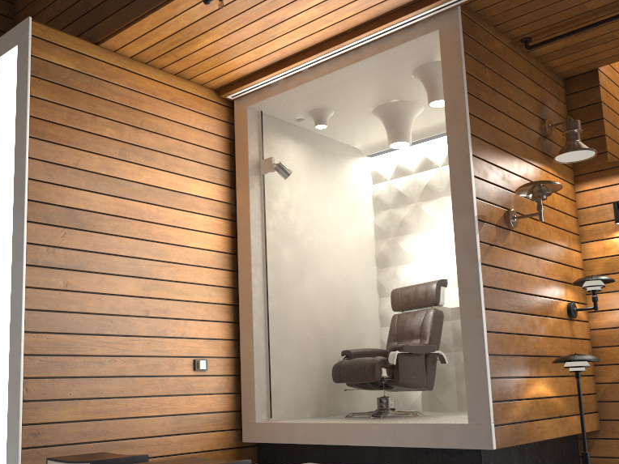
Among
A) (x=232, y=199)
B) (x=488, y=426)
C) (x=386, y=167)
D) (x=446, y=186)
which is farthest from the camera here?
(x=386, y=167)

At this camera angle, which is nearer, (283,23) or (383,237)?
(283,23)

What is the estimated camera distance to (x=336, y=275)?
6.25 meters

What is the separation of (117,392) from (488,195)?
2.67 metres

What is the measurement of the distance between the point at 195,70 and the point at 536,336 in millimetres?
3079

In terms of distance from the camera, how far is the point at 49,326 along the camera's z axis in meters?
4.28

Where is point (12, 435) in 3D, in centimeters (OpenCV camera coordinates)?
(-172, 118, 405)

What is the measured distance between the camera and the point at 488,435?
4.03m

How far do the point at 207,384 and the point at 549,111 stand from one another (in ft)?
10.7

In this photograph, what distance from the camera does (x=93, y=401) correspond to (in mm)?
4414

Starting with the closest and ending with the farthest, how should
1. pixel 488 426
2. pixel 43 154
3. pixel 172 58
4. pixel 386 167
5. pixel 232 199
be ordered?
pixel 488 426
pixel 43 154
pixel 172 58
pixel 232 199
pixel 386 167

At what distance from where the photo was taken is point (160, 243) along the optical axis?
507cm

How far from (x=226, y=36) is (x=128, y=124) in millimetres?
909

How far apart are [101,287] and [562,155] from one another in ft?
10.9

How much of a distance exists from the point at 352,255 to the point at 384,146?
107cm

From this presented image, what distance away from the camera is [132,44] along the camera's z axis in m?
4.95

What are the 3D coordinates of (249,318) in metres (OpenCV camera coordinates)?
(-0.45, 0.66, 5.39)

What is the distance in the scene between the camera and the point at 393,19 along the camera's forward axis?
469cm

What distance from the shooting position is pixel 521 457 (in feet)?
15.2

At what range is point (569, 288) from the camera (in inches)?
207

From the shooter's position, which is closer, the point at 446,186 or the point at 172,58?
the point at 172,58

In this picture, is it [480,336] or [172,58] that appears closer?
[480,336]

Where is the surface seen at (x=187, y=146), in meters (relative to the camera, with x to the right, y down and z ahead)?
(-0.92, -0.64, 5.41)
